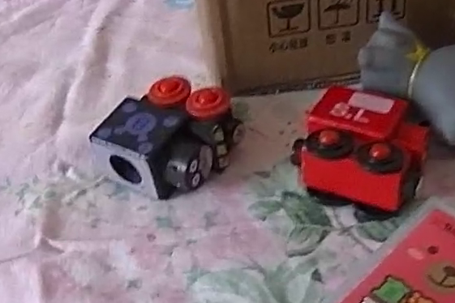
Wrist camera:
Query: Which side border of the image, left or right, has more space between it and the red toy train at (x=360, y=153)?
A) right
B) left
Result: B) left
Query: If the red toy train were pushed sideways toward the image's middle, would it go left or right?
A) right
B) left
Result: B) left
